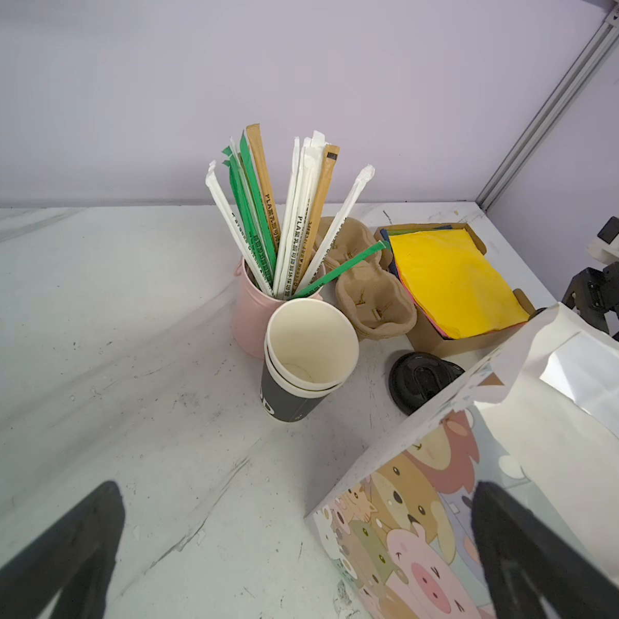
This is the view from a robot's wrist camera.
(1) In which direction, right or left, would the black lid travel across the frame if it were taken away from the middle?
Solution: right
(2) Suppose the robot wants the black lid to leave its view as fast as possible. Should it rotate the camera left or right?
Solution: left
